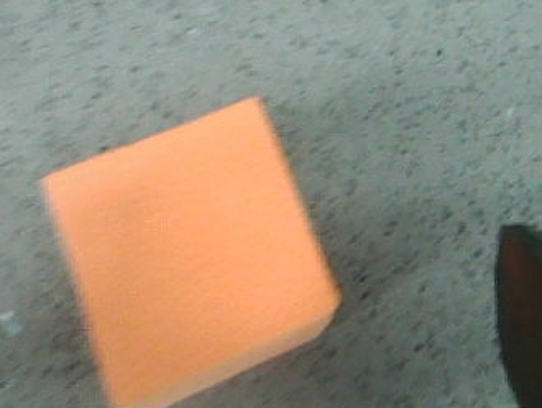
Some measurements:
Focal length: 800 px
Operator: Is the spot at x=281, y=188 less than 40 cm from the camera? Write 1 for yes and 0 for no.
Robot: 1
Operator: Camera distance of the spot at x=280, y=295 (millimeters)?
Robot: Roughly 199 mm from the viewpoint.
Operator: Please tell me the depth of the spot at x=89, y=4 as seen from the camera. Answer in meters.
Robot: About 0.284 m.
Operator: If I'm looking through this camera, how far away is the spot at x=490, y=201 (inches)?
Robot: That's 10.8 in.
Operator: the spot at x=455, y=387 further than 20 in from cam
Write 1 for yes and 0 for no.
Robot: 0
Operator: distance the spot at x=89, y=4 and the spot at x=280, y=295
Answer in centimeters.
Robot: My estimate is 14.4 cm.
